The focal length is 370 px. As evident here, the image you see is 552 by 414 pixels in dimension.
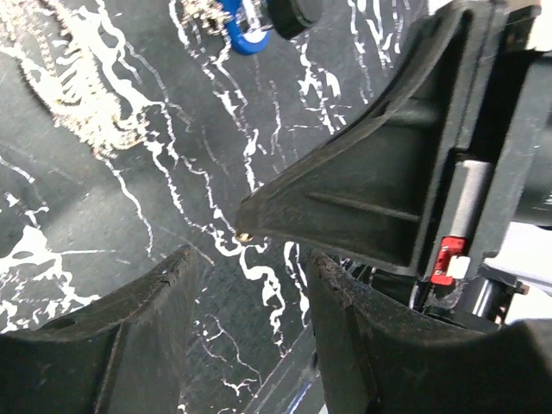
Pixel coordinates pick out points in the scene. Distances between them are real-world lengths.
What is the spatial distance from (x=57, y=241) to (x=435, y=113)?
19.2 centimetres

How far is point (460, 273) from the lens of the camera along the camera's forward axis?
14.1cm

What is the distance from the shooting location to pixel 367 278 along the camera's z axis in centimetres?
43.9

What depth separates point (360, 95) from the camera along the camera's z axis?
1.268ft

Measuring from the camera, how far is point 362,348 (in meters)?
0.07

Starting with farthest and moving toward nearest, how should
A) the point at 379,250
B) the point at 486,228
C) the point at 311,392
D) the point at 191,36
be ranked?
the point at 311,392
the point at 191,36
the point at 379,250
the point at 486,228

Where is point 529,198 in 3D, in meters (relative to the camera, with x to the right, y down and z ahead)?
(0.094, -0.003, 0.142)

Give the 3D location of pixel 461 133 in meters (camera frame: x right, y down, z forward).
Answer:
(0.065, -0.026, 0.133)

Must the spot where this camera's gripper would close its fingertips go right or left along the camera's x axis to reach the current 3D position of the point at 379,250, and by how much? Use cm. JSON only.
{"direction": "right", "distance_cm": 5.4}

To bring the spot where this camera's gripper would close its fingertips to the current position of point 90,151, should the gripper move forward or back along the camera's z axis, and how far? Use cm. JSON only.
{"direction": "forward", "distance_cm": 5.1}

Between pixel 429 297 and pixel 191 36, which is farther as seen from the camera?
pixel 429 297

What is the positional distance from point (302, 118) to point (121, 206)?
17.5 centimetres

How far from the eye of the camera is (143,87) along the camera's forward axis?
0.22m

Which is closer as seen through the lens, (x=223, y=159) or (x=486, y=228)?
(x=486, y=228)

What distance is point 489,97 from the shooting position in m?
0.13

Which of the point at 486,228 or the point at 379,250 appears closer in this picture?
the point at 486,228

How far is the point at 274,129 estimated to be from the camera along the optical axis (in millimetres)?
303

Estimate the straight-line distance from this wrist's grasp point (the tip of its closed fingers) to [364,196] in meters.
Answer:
0.05

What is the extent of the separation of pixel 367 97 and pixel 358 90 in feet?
0.07

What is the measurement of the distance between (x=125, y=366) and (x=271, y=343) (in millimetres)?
299

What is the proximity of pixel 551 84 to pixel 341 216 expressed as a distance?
83 millimetres

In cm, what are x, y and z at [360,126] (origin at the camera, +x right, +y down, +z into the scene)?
(3.3, -3.2, 14.8)

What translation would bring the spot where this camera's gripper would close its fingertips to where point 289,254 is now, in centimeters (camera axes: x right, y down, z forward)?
(2.2, 2.4, 19.6)

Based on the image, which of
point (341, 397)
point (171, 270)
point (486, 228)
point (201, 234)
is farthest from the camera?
point (201, 234)

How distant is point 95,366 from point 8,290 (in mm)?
168

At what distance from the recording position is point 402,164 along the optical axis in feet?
0.50

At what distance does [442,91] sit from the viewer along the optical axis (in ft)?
0.45
